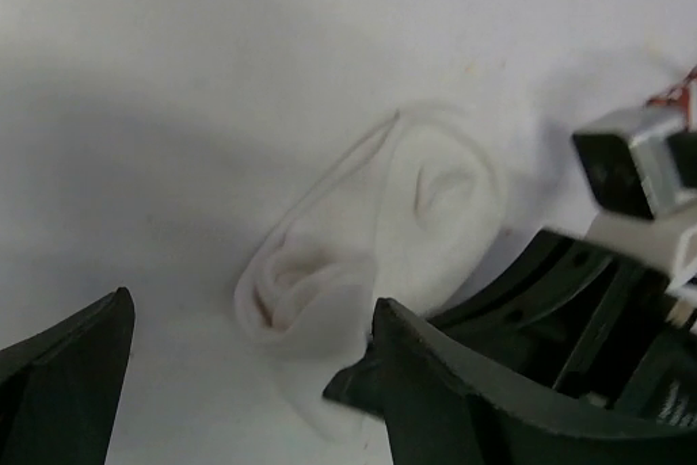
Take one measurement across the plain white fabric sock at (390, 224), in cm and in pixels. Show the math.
Physical size: about 14.0 cm
Edges: (277, 382), (459, 129)
Size in pixels = sqrt((459 - 277)^2 + (382 - 129)^2) = 312 px
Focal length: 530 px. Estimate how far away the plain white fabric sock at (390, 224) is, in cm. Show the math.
Depth = focal length * physical size / size in pixels = 530 * 14.0 / 312 = 23.8 cm
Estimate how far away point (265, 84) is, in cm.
18.9
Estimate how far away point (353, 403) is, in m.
0.218
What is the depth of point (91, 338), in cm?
11.6
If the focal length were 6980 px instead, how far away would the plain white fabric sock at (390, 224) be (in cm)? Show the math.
Depth = focal length * physical size / size in pixels = 6980 * 14.0 / 312 = 313.2 cm
